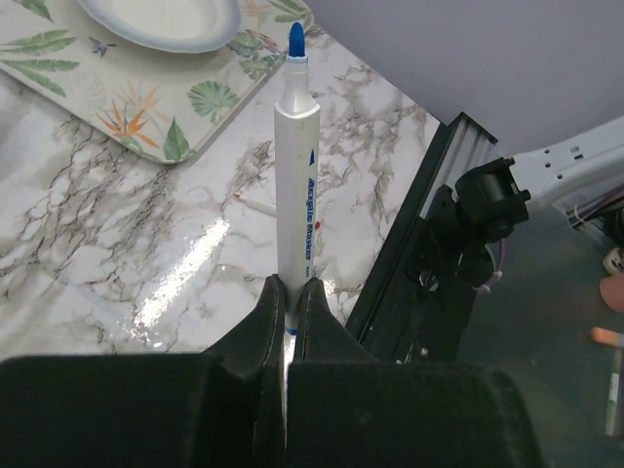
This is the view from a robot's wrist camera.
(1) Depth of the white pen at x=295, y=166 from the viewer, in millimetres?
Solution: ~106 millimeters
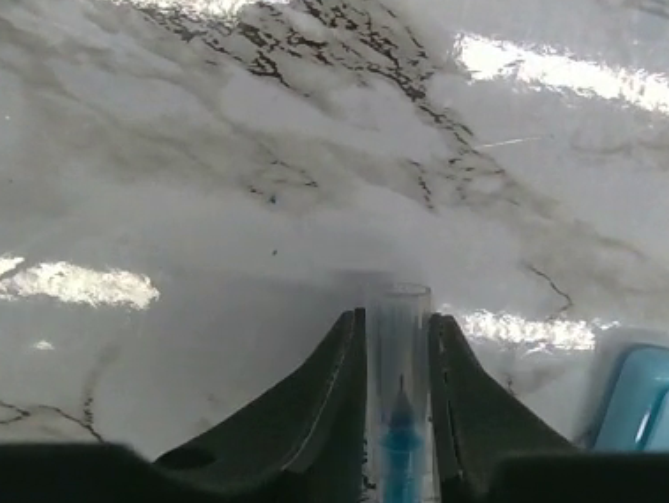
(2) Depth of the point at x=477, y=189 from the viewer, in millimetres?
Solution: ~149 millimeters
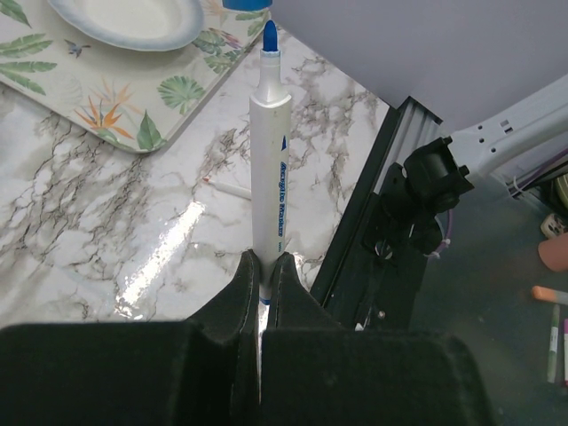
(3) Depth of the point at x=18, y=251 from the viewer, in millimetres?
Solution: ~340 millimeters
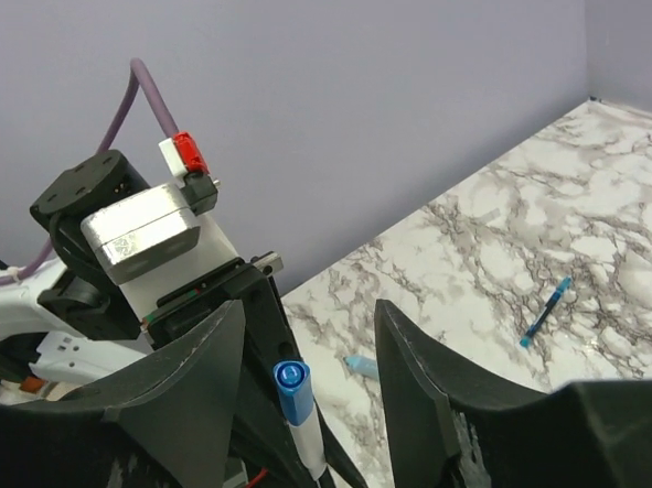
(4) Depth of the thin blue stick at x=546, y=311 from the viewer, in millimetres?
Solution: ~543 millimeters
